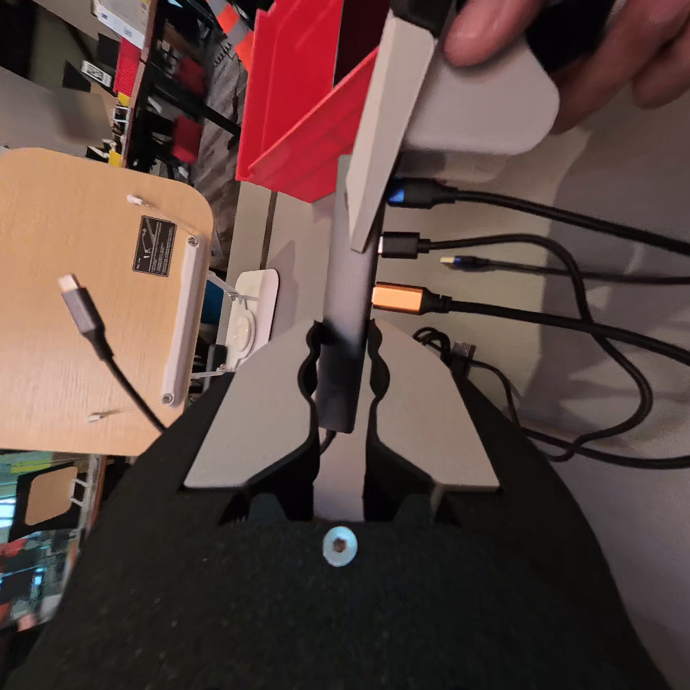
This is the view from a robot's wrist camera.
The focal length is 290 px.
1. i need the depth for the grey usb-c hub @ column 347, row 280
I'd say 12.1 centimeters.
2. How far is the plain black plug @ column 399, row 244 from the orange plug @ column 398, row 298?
Roughly 2.1 centimeters in a straight line.
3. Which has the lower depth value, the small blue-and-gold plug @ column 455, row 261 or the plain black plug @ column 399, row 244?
Closer: the plain black plug
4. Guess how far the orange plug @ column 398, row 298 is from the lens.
Maybe 11.8 centimeters.
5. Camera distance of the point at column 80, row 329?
Estimated at 17.0 centimeters.
